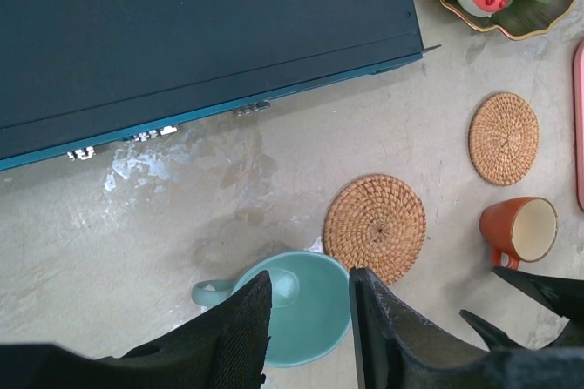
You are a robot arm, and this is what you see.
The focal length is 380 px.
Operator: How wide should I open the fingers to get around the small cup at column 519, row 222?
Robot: 70 millimetres
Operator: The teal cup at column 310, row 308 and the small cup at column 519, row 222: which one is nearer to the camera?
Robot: The teal cup
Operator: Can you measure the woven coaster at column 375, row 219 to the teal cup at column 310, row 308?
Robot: 101 millimetres
